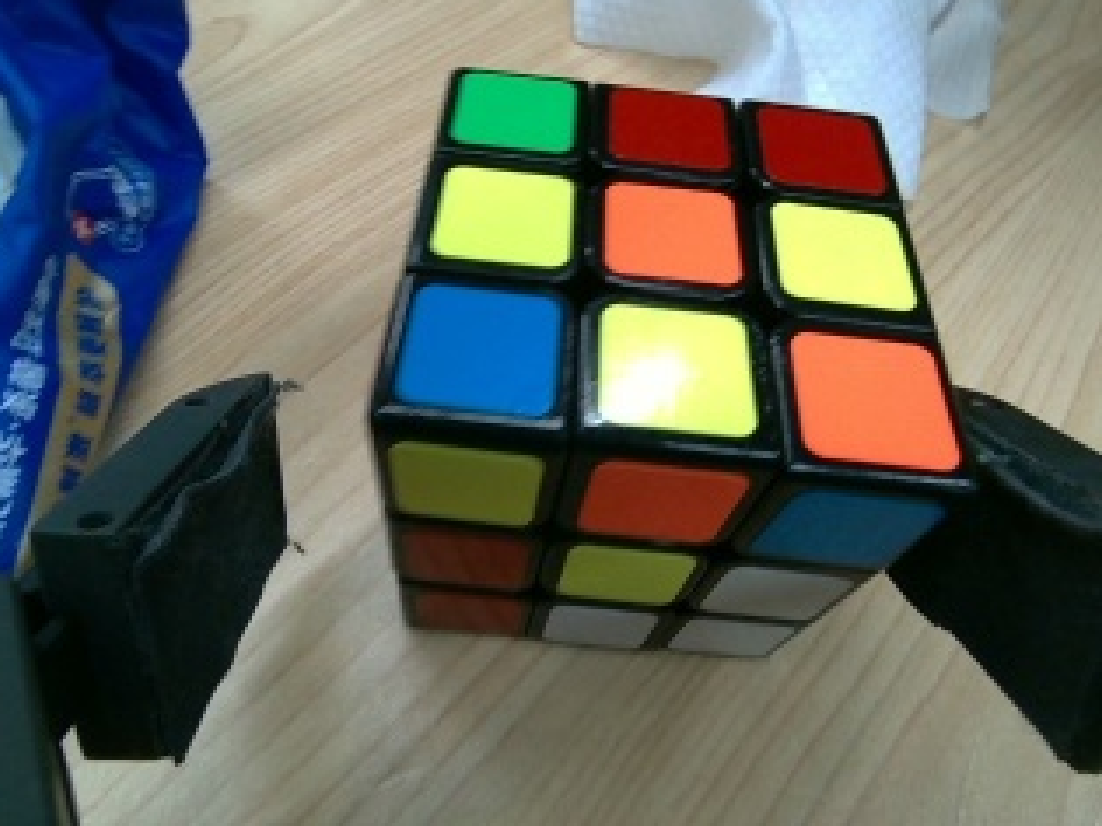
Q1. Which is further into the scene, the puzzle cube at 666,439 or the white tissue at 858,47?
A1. The white tissue

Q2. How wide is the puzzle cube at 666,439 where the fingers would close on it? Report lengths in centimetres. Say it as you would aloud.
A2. Five centimetres

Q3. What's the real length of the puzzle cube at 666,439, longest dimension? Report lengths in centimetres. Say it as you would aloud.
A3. Seven centimetres

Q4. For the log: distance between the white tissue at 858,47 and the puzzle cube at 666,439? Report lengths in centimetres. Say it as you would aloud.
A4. Seventeen centimetres

